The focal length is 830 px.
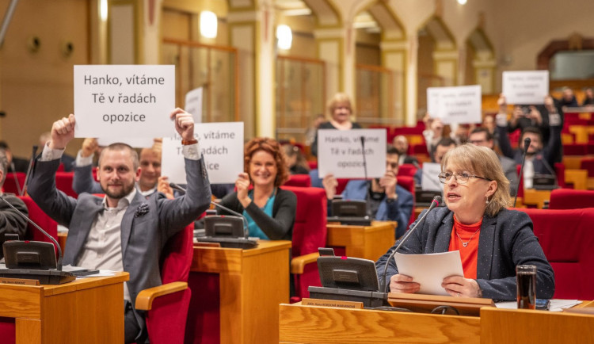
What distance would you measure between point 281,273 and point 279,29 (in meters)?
12.6

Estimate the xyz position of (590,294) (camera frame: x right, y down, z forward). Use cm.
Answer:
(117, 49, 330)

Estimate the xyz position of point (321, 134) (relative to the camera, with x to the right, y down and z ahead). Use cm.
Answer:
(18, -27, 593)

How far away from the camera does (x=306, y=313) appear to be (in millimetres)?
2457

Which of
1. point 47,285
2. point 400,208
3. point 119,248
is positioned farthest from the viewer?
point 400,208

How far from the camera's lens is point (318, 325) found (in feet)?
8.02

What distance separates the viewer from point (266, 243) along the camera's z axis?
14.1 ft

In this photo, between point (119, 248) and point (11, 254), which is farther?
point (119, 248)

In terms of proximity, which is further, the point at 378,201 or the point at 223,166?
the point at 378,201

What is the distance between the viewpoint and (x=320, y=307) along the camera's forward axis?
8.04 feet

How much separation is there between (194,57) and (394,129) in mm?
5037

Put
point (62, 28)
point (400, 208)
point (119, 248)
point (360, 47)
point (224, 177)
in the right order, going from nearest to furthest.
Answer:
point (119, 248) < point (224, 177) < point (400, 208) < point (62, 28) < point (360, 47)

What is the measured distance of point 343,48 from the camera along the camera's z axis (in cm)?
1587

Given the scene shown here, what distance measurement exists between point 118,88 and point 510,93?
6308mm

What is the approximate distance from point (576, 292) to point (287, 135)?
12870 mm

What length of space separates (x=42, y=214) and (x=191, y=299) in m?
0.86

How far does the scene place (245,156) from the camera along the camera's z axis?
486cm

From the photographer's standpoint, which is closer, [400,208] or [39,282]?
[39,282]

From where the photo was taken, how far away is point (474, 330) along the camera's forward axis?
7.35 feet

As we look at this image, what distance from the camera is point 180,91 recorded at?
531 inches

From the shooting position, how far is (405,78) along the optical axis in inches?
737

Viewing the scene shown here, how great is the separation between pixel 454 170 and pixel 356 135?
301cm

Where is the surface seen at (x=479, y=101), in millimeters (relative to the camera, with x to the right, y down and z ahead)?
(1853, -719, 8383)
